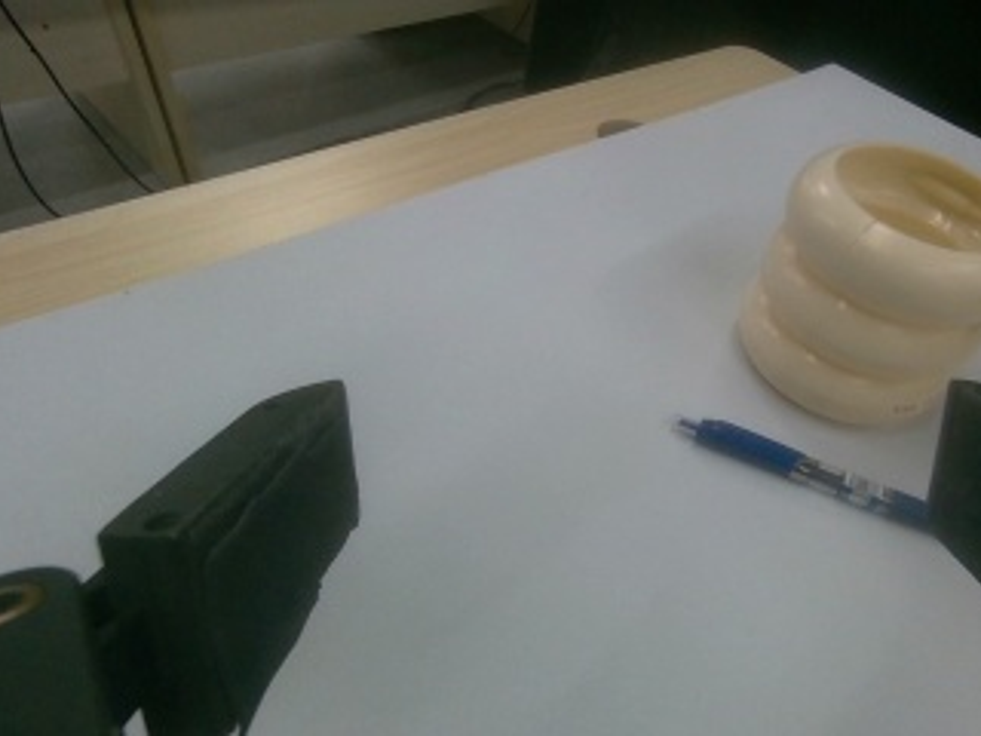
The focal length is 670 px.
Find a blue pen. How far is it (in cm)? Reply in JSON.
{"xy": [715, 437], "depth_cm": 28.7}
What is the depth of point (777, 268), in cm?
29.5
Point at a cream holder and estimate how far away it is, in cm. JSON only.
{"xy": [899, 262], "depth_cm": 24.8}
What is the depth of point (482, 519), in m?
0.254
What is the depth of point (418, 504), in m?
0.254
